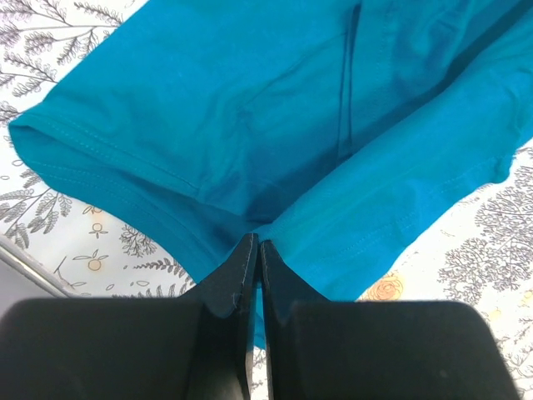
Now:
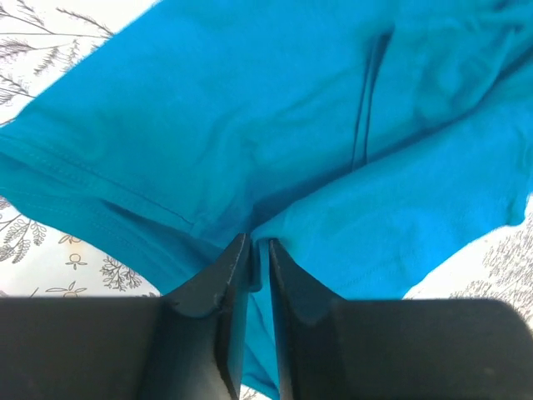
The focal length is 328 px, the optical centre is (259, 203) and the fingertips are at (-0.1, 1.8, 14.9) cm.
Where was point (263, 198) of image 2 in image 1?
[260, 161]
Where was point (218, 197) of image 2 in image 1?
[220, 162]
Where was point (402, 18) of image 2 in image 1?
out of view
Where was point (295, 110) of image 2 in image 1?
[282, 80]
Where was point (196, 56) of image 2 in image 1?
[194, 36]
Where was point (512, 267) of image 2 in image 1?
[505, 224]
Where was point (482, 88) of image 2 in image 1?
[453, 47]
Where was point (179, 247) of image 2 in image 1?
[188, 210]
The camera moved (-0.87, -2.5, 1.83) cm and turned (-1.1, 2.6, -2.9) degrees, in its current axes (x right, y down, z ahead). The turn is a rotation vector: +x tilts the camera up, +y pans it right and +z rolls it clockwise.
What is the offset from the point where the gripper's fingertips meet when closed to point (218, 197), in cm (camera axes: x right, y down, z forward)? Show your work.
Same point in image 1: (220, 162)
Lens distortion: small
With the camera's turn undone = (220, 162) rotated by (1.1, -2.6, 2.9) degrees = (207, 153)
Disparity in y = 153 - 197 = -44 px
Pixels from centre = 153 - 203 = -50 px
Depth = (focal length * move down - pixels from centre * move ahead) / disparity = (328 * (-2.5) - (-50) * 1.83) / (-44) = (-820 - (-91.5)) / (-44) = -728.5 / (-44) = 16.6 cm
Right of the camera = (x - centre x) * depth / focal length = (218 - 259) * 16.6 / 328 = -2.1 cm
Down from the camera = (y - centre y) * depth / focal length = (197 - 203) * 16.6 / 328 = -0.3 cm
From the fingertips = (right, down, depth) - fingertips = (-2.1, -0.3, 16.6) - (-0.1, 1.8, 14.9) = (-2.0, -2.1, 1.7) cm
Is that point where the fingertips would close? no
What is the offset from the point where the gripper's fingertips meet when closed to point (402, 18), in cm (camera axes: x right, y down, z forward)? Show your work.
Same point in image 1: out of view, so can't triangulate
Estimated depth: about 14.6 cm
Right of the camera = (x - centre x) * depth / focal length = (402 - 259) * 14.6 / 328 = 6.4 cm
Down from the camera = (y - centre y) * depth / focal length = (18 - 203) * 14.6 / 328 = -8.2 cm
From the fingertips = (right, down, depth) - fingertips = (6.4, -8.2, 14.6) - (-0.1, 1.8, 14.9) = (6.5, -10.0, -0.3) cm
Is that point where the fingertips would close? no
